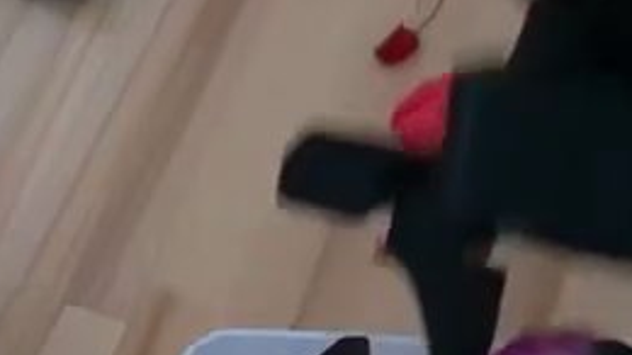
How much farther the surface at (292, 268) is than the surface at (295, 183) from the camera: 21.5 cm.
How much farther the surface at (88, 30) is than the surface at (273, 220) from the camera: 8.3 cm.
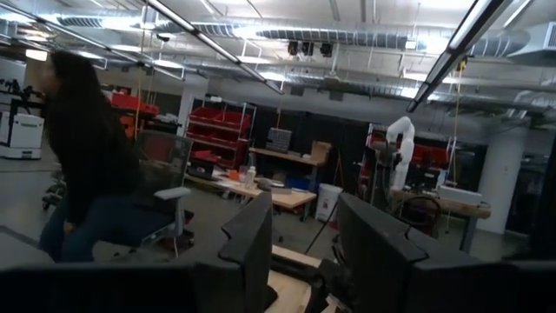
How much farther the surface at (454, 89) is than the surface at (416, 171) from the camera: 116.6 cm.
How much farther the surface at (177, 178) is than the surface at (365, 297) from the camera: 217.6 cm.
